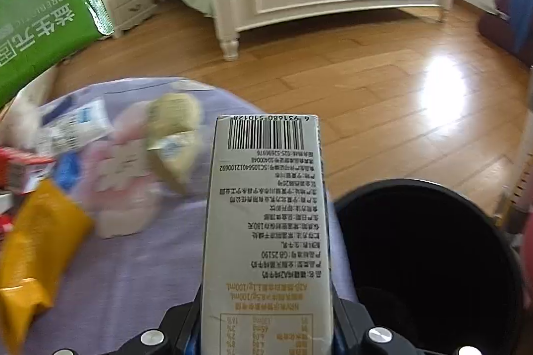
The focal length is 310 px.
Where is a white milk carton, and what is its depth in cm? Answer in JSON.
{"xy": [266, 262], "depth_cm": 8.7}
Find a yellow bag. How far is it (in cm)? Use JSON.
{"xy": [35, 252], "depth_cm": 17.5}
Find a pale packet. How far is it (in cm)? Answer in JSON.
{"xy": [172, 143], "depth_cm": 22.1}
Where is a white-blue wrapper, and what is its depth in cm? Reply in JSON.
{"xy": [75, 123], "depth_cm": 27.2}
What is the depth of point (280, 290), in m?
0.08
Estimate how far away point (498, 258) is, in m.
0.28
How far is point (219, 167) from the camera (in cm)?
9.9
